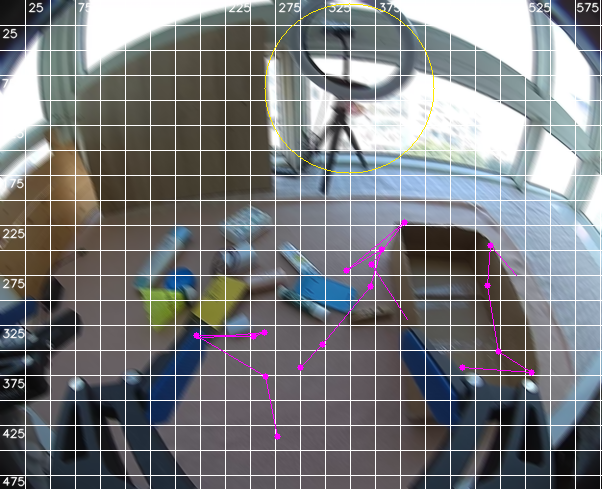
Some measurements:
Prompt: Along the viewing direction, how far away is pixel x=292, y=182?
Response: about 536 mm

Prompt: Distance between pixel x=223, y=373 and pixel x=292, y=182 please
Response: about 443 mm

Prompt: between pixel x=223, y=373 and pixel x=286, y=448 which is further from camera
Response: pixel x=223, y=373

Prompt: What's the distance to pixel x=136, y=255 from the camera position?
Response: about 376 mm

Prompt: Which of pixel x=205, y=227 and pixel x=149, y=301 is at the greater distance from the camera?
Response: pixel x=205, y=227

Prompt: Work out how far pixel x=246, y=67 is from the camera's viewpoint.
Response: about 341 mm

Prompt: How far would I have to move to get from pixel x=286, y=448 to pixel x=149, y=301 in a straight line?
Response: about 232 mm

